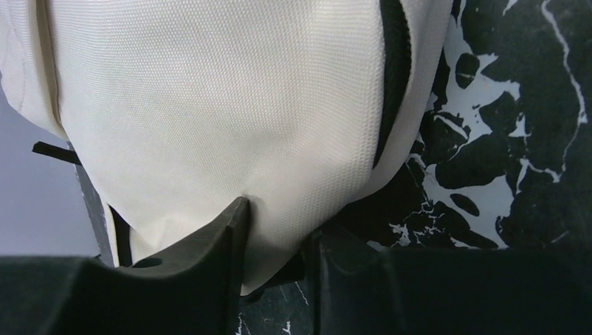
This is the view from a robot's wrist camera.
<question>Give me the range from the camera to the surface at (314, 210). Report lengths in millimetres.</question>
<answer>The distance between the lens and the surface at (314, 210) is 110 mm.</answer>
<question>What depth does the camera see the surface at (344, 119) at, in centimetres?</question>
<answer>The surface at (344, 119) lies at roughly 9.6 cm from the camera.</answer>
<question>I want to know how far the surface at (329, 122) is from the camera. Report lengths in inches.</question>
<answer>Measured from the camera, the surface at (329, 122) is 4.0 in away.</answer>
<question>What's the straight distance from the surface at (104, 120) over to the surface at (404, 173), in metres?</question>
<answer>The surface at (104, 120) and the surface at (404, 173) sit about 0.145 m from each other.</answer>
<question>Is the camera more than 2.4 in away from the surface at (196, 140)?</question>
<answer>Yes</answer>
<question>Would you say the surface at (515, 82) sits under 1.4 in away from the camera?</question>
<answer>No</answer>
